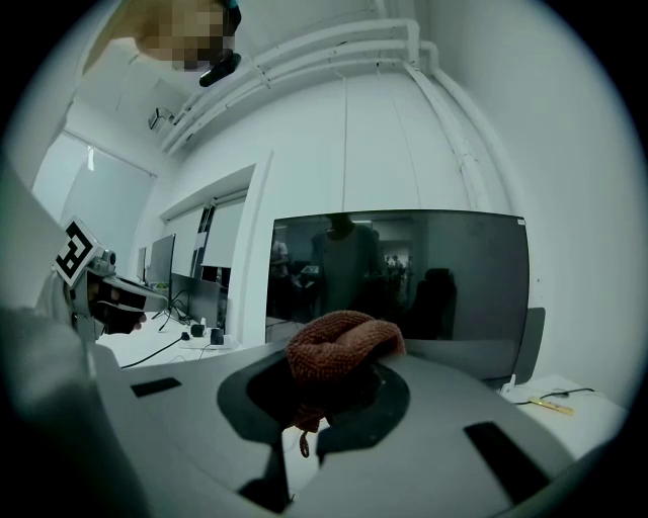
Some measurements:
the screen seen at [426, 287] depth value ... 248 mm
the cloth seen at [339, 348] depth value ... 73 mm
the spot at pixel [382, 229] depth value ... 292 mm
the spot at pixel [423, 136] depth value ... 539 mm
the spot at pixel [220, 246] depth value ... 1129 mm
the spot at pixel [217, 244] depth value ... 1150 mm
